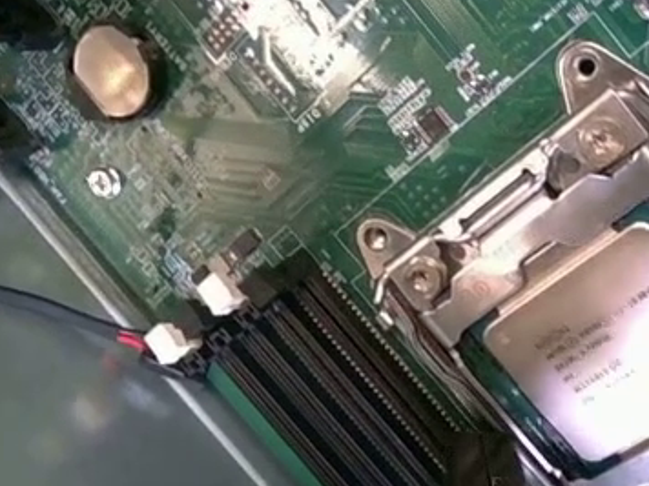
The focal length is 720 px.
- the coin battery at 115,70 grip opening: 21 mm
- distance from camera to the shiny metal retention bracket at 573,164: 139 mm
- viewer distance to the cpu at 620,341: 143 mm
